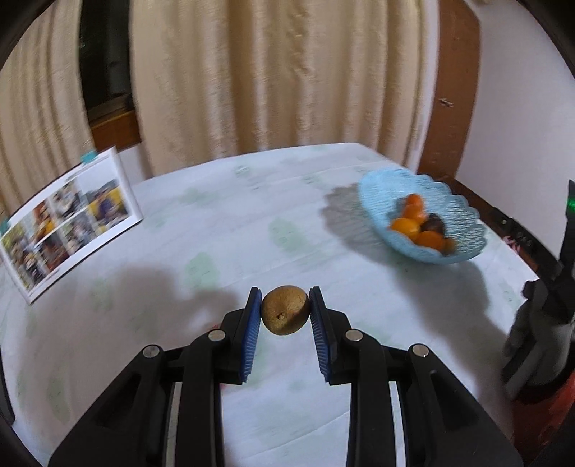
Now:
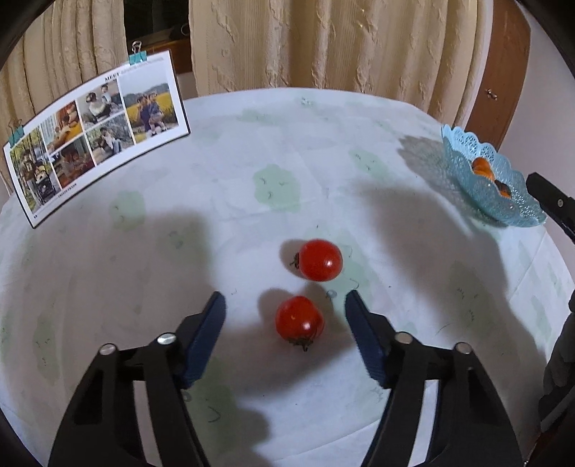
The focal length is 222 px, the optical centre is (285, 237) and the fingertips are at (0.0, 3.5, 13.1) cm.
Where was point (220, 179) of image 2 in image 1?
[163, 267]
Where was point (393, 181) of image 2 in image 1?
[305, 251]
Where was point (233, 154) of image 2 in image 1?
[173, 243]
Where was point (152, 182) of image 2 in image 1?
[116, 269]
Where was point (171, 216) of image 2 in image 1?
[131, 301]
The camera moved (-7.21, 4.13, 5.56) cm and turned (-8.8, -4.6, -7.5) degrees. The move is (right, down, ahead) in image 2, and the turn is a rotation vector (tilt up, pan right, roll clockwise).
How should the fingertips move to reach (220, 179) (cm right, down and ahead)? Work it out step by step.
Same point in image 1: (163, 267)
Lens distortion: too large to triangulate
Estimated depth ≈ 20.9 cm
Right of the camera ≈ -6.5 cm
Down from the camera ≈ -5.8 cm
From the fingertips = (right, down, depth) - fingertips = (-6.5, -5.8, 20.9) - (0.0, 3.5, 13.1) = (-6.5, -9.3, 7.8) cm
Is that point where the fingertips would close? no
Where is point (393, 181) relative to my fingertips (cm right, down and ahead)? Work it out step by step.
Same point in image 1: (305, 251)
Lens distortion: too large to triangulate
Estimated depth ≈ 22.2 cm
Right of the camera ≈ 12.2 cm
Down from the camera ≈ -6.3 cm
From the fingertips = (right, down, depth) - fingertips = (12.2, -6.3, 22.2) - (0.0, 3.5, 13.1) = (12.2, -9.8, 9.1) cm
Is that point where the fingertips would close? no
